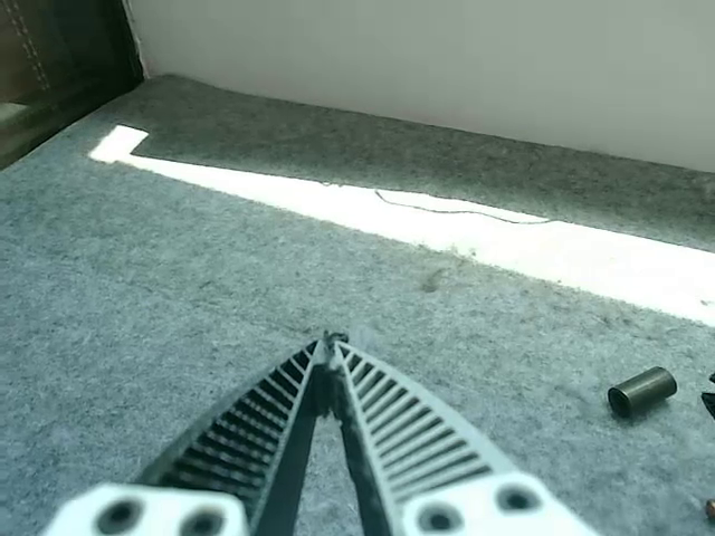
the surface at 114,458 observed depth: 278 millimeters.
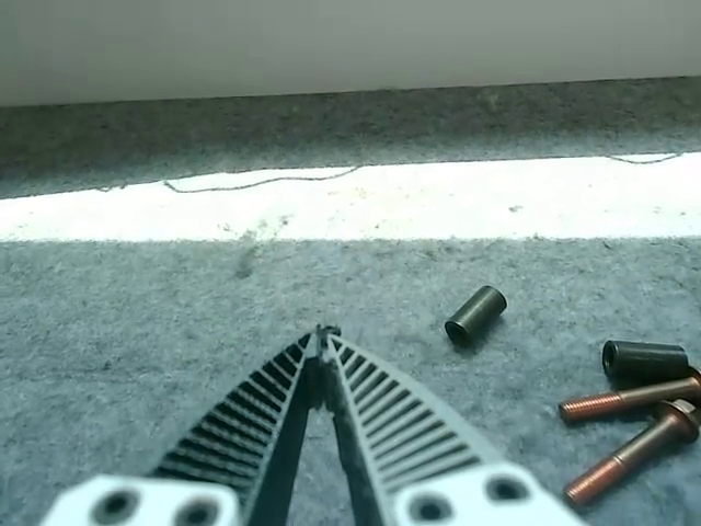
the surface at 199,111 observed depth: 454 millimeters.
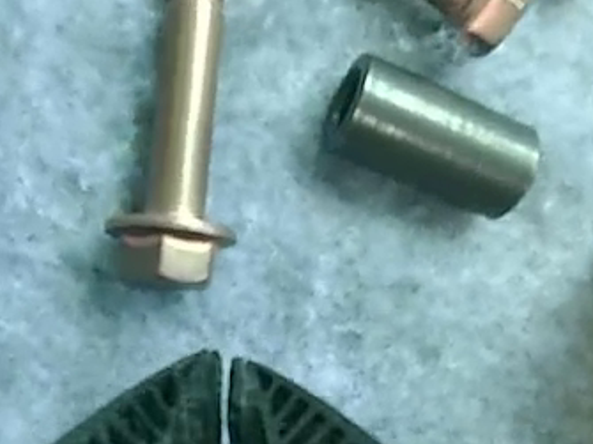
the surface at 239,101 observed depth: 136 millimeters.
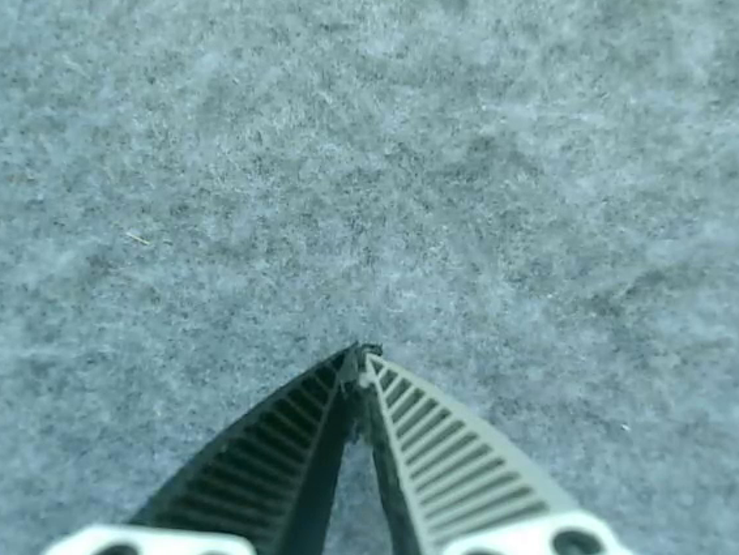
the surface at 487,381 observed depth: 133 millimeters.
